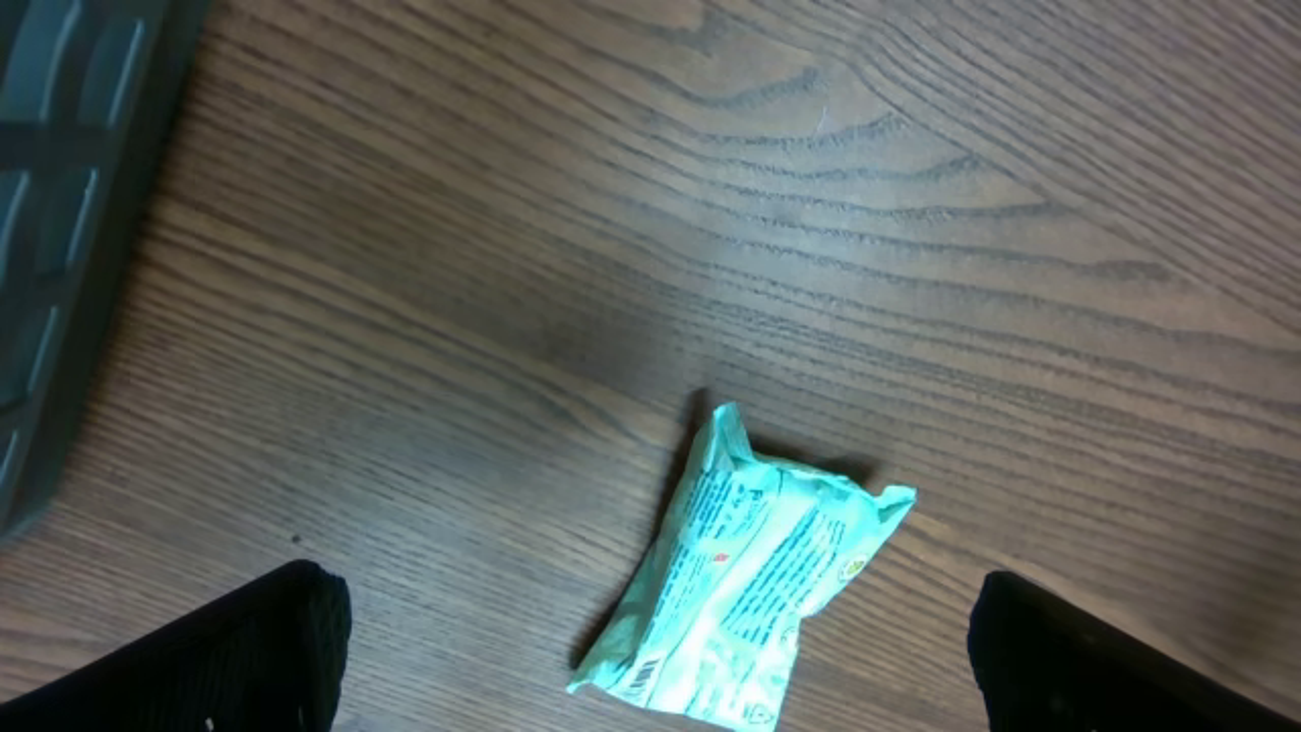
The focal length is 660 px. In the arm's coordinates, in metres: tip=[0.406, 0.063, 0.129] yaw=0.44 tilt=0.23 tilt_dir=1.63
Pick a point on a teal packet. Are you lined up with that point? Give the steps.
Teal packet: at (775, 529)
Where the gripper would land: (616, 371)
Offset right in the picture: about 0.050 m
Offset up in the picture: about -0.046 m
Picture right, in the arm's axes = (cos(yaw), sin(yaw)) = (cos(0.44), sin(0.44)) = (0.905, 0.426)
Picture up, in the arm's axes = (-sin(yaw), cos(yaw)) = (-0.426, 0.905)
Move = offset right * picture right + offset up * picture up = 0.050 * (0.905, 0.426) + (-0.046) * (-0.426, 0.905) = (0.065, -0.020) m
Target = tip + move = (0.406, 0.063) + (0.065, -0.020) = (0.471, 0.043) m
Length of the move = sqrt(0.065^2 + (-0.020)^2) = 0.068 m
Lined up (within 0.02 m)? 0.068 >= 0.02, so no
